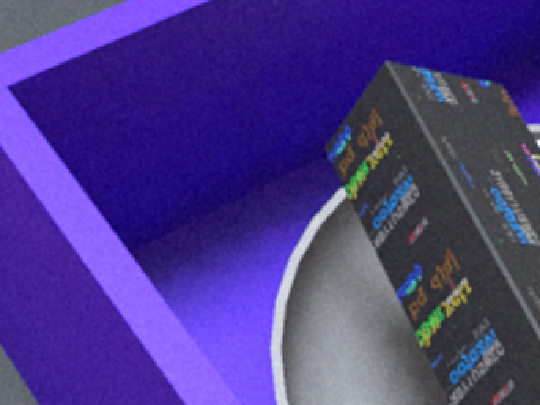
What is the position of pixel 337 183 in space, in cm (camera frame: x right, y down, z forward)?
(2.5, -0.7, 52.6)

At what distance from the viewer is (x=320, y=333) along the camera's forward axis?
0.456 metres

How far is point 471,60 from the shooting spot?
549 mm

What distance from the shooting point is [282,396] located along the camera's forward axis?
1.352 ft

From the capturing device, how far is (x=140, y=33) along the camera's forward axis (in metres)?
0.404

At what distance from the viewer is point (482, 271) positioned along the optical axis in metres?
0.363

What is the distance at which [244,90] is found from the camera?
46.2 cm

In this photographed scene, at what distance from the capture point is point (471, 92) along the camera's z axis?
1.368 feet

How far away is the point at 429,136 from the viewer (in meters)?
0.387

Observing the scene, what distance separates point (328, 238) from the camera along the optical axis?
0.460m
